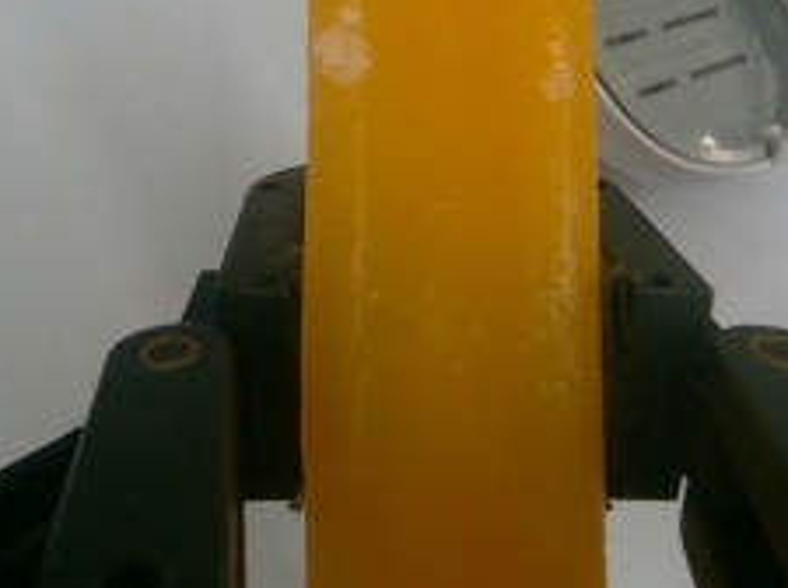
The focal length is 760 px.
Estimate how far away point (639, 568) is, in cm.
21.1
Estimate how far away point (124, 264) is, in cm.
22.3
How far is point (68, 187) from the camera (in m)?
0.23
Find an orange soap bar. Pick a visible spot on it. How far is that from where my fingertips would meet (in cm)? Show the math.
Where the fingertips would meet: at (423, 229), depth ≈ 11.2 cm
Orange soap bar: at (450, 239), depth ≈ 7.5 cm
Ahead = object depth - fingertip depth = 7.5 - 11.2 = -3.7 cm
Right of the fingertips ≈ 0.0 cm
Down from the fingertips ≈ -0.1 cm
Total distance = √(ahead² + right² + down²) = √((-3.7)² + 0.0² + (-0.1)²) = 3.7 cm
